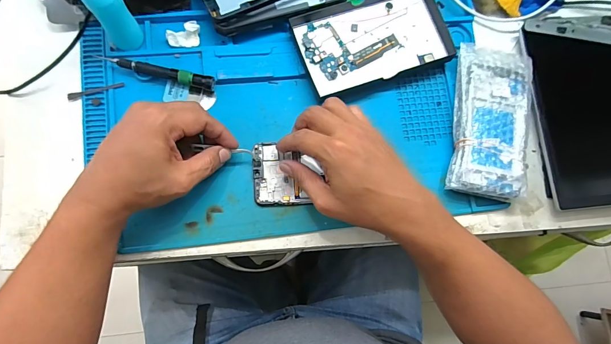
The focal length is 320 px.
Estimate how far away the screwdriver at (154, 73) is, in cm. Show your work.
Opposite edges: (94, 56), (215, 81)
Actual span parallel to the image plane ≈ 13.9 cm
Span in the image = √((215 − 94)² + (81 − 56)²) = 124 px
Depth = focal length × actual span / span in the image = 320 × 13.9 / 124 = 35.9 cm
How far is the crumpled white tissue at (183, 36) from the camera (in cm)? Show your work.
Opposite edges: (165, 34), (199, 34)
Actual span parallel to the image plane ≈ 4.0 cm
Span in the image = 199 − 165 = 34 px
Depth = focal length × actual span / span in the image = 320 × 4.0 / 34 = 37.6 cm
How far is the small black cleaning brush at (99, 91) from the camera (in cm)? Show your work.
Opposite edges: (67, 98), (124, 85)
Actual span parallel to the image plane ≈ 6.6 cm
Span in the image = √((124 − 67)² + (98 − 85)²) = 58 px
Depth = focal length × actual span / span in the image = 320 × 6.6 / 58 = 36.4 cm
